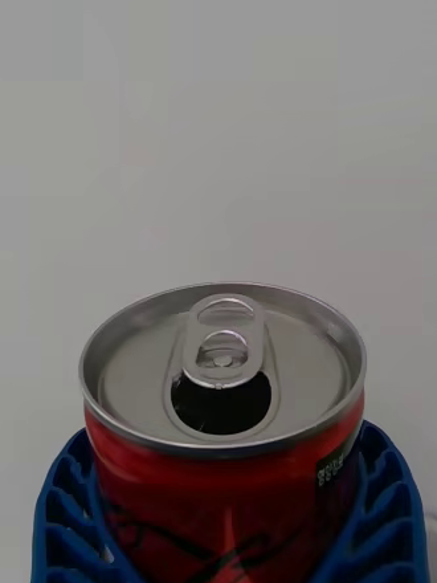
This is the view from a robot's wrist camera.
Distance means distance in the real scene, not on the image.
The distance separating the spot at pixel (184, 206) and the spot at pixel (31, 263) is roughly 5 inches.
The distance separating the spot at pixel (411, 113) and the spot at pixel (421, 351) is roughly 4 inches.
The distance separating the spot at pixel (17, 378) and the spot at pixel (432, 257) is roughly 12 inches.
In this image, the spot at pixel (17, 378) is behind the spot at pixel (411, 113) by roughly 8 inches.
